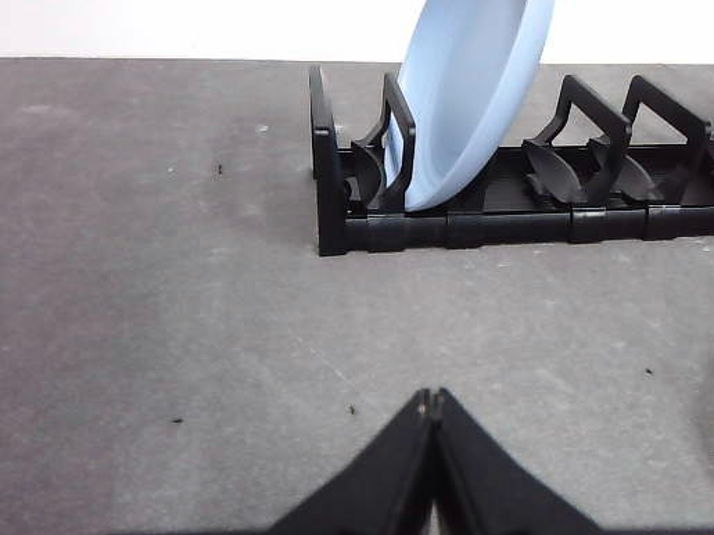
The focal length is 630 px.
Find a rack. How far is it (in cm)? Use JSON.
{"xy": [607, 187], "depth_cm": 40.8}
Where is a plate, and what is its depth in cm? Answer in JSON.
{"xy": [481, 31], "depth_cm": 41.2}
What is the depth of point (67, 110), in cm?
53.3
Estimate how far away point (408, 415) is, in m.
0.115
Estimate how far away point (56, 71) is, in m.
0.609
